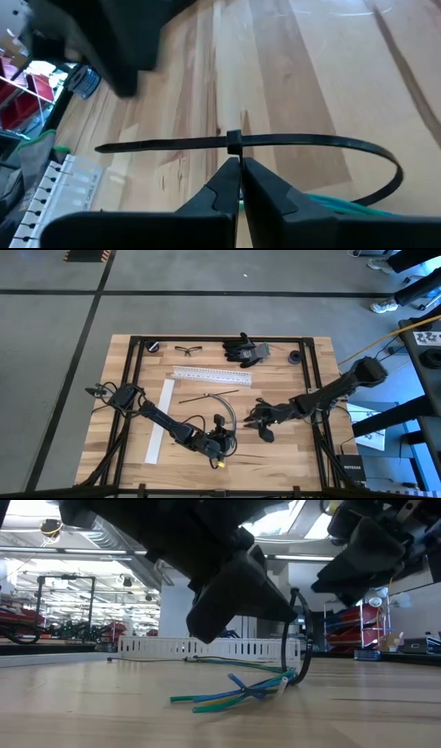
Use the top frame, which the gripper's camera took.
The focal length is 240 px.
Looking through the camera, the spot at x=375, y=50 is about 16.7 cm away.
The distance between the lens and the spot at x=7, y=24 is 227.9 cm.
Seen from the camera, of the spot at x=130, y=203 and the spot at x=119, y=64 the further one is the spot at x=130, y=203.
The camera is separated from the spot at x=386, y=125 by 13.9 cm.
